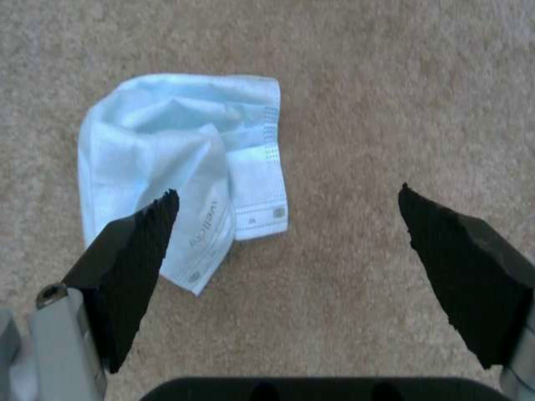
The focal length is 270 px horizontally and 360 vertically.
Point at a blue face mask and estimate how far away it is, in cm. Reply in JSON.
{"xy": [195, 135], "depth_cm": 13.8}
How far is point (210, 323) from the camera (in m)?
0.171
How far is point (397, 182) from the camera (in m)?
0.196
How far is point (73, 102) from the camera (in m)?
0.165
